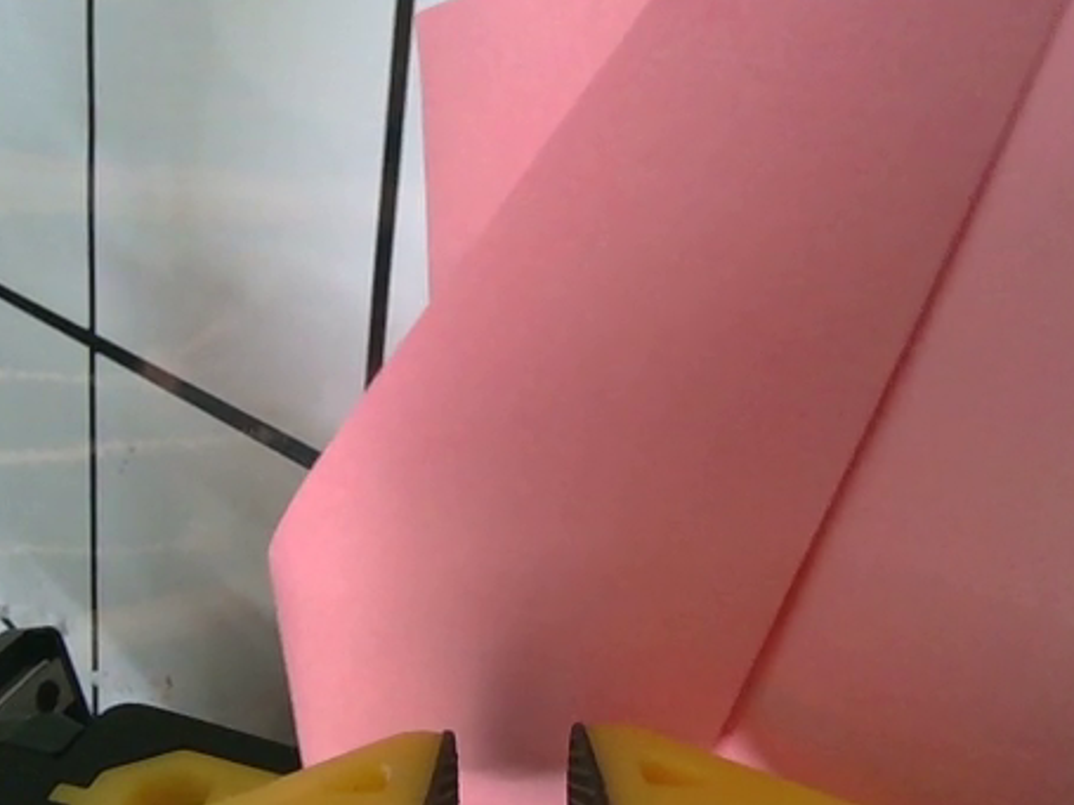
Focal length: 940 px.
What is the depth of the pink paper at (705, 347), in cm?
9.1
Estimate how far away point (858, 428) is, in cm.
8.3
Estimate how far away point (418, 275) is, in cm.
12.5
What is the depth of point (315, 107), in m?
0.137
